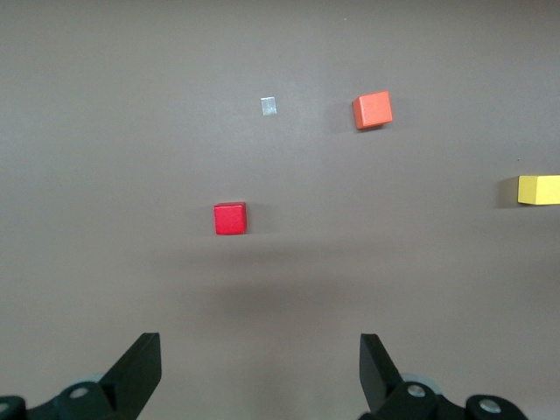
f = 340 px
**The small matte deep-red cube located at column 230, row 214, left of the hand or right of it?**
left

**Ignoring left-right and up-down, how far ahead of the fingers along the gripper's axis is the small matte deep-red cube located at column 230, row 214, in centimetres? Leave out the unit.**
40.6

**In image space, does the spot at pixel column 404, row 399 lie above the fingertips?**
no

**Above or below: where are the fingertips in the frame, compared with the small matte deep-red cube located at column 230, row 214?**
below

